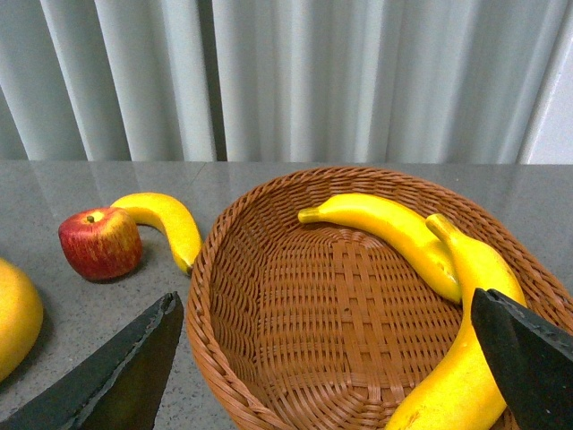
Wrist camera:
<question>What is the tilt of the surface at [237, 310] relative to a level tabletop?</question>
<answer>~55°</answer>
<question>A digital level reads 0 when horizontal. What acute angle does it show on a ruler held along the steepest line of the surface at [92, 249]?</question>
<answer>~77°</answer>
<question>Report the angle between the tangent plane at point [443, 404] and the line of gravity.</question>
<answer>~80°</answer>
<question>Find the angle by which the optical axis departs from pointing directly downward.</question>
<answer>~61°</answer>
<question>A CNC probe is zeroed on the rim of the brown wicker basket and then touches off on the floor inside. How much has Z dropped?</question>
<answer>~2.2 inches</answer>
